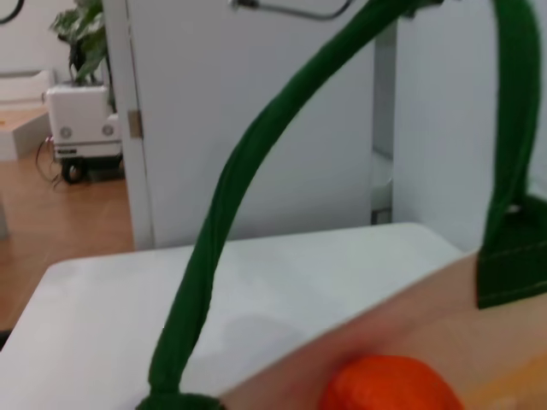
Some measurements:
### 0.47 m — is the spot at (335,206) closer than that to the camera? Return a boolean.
false

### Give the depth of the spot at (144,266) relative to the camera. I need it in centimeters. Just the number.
74.7

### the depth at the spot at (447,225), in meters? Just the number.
0.782

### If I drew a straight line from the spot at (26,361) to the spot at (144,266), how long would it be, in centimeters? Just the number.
23.5

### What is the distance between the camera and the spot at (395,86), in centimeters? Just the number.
88.4

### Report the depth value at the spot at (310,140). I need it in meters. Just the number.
0.820

